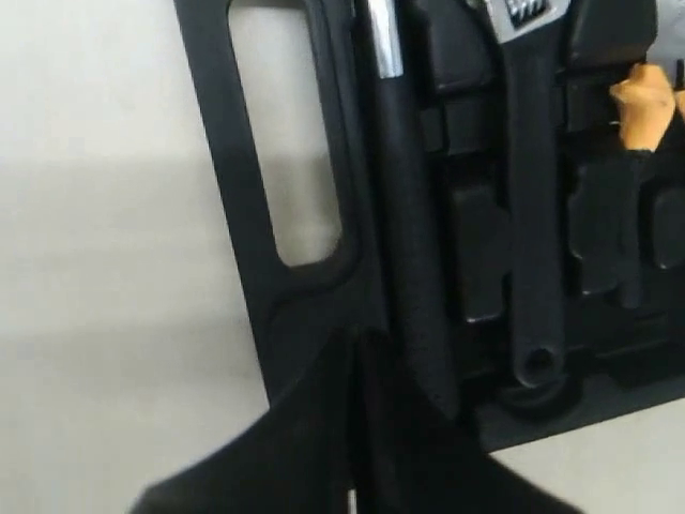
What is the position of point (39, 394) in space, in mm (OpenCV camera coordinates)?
(-115, 60, 202)

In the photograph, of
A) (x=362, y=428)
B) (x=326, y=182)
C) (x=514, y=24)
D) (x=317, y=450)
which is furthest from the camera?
(x=326, y=182)

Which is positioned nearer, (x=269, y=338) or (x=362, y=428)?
(x=362, y=428)

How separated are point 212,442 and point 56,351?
0.071 m

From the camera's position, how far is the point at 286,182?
19.6 cm

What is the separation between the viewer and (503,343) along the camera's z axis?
0.205m

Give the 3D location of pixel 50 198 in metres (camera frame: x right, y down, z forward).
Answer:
(-0.100, -0.012, 0.183)

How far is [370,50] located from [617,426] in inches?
8.72

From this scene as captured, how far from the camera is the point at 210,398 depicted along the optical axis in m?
0.215

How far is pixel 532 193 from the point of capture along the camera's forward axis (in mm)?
187

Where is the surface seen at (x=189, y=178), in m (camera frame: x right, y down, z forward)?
(-0.055, -0.020, 0.190)

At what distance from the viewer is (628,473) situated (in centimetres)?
27.5

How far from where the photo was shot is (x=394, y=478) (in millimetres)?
62

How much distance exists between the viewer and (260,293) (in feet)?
0.582

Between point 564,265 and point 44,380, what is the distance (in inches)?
7.87

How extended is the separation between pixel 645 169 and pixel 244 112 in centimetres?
15.2

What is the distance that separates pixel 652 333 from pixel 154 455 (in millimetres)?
216

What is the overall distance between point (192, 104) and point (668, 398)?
0.230 meters

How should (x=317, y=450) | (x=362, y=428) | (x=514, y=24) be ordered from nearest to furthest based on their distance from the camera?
(x=317, y=450) → (x=362, y=428) → (x=514, y=24)

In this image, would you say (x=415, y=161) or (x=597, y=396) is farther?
(x=597, y=396)

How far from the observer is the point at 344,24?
16.1 centimetres

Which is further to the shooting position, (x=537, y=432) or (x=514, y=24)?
(x=537, y=432)

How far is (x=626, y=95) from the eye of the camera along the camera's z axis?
19.6 centimetres
